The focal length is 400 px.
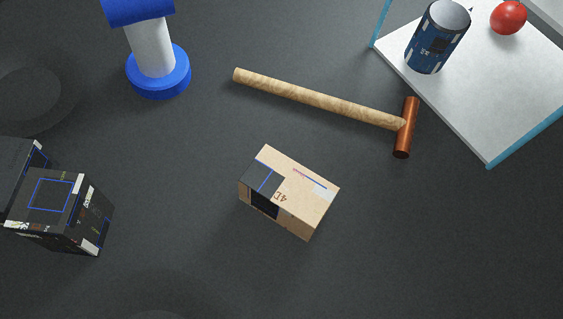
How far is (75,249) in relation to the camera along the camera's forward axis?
510 millimetres

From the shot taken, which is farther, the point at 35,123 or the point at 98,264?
the point at 35,123

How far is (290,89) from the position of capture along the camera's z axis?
66.2cm

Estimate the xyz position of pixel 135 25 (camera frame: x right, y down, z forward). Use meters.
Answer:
(-0.197, -0.181, 0.536)

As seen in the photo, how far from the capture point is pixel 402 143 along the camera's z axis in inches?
24.84

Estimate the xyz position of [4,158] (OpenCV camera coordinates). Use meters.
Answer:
(-0.359, -0.001, 0.514)

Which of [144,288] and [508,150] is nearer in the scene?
[144,288]

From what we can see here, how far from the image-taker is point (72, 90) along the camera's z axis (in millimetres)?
642

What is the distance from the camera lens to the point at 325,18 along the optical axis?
0.771 meters

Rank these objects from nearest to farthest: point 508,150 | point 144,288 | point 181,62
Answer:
1. point 144,288
2. point 508,150
3. point 181,62

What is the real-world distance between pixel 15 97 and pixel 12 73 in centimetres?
5.0

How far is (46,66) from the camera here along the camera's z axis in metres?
0.668

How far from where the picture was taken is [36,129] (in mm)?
604

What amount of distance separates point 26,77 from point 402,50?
2.166ft

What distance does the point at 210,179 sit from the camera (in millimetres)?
607

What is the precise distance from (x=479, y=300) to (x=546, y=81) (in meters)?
0.439

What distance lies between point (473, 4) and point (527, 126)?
11.42 inches

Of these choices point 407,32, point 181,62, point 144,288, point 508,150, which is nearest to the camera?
point 144,288

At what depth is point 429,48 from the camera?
0.662 meters

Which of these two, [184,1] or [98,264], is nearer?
[98,264]

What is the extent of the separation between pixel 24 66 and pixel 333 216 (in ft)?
1.869

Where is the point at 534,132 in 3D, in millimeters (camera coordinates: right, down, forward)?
(347, -37, 543)

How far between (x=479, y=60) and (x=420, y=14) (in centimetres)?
15.0
